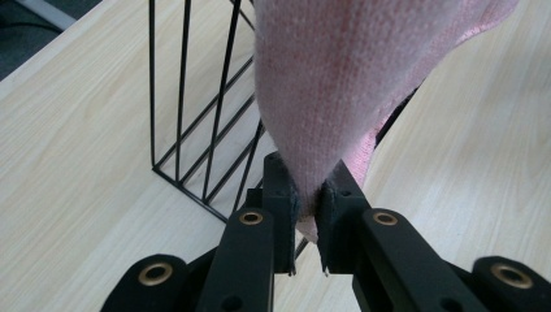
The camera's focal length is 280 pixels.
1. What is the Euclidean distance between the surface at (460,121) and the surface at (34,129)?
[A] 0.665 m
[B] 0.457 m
[B]
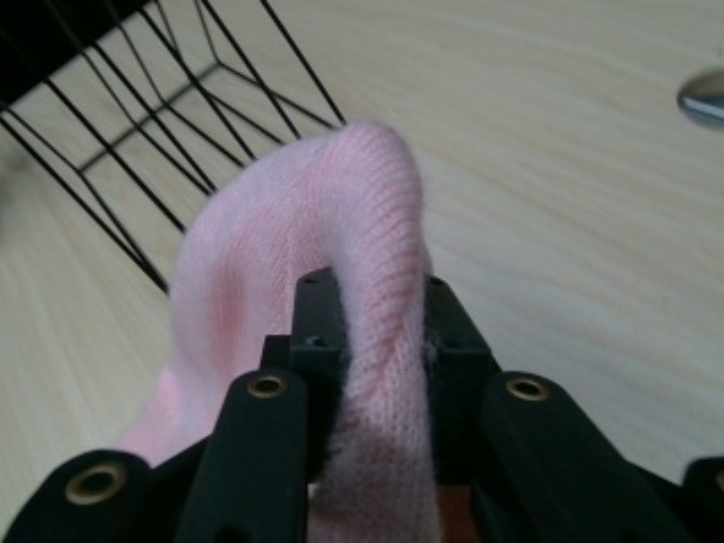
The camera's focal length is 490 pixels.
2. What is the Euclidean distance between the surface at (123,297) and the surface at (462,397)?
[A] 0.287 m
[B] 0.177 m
[A]
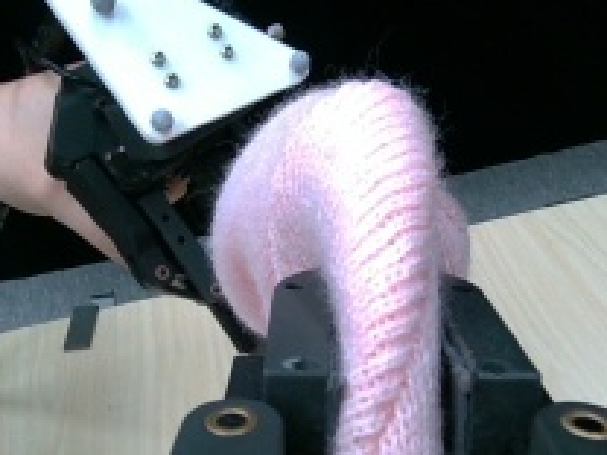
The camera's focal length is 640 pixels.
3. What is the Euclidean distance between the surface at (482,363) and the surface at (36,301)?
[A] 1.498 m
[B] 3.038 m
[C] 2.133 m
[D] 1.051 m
[A]
